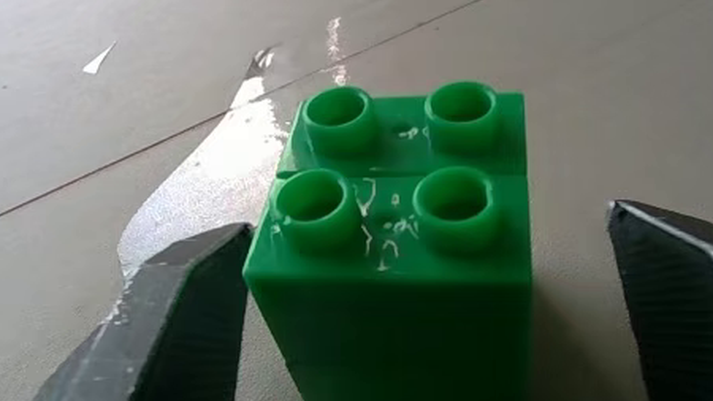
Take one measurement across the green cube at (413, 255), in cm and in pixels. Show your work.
Real span ≈ 3.4 cm
Opposite edges: (249, 255), (529, 255)
Span in the image = 529 - 249 = 280 px
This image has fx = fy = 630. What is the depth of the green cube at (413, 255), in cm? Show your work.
Distance = focal length * real span / span in the image = 630 * 3.4 / 280 = 7.7 cm
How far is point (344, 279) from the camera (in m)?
0.07
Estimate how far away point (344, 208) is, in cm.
7.6
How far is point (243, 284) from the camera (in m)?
0.09
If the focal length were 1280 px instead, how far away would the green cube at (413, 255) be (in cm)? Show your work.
Distance = focal length * real span / span in the image = 1280 * 3.4 / 280 = 15.5 cm
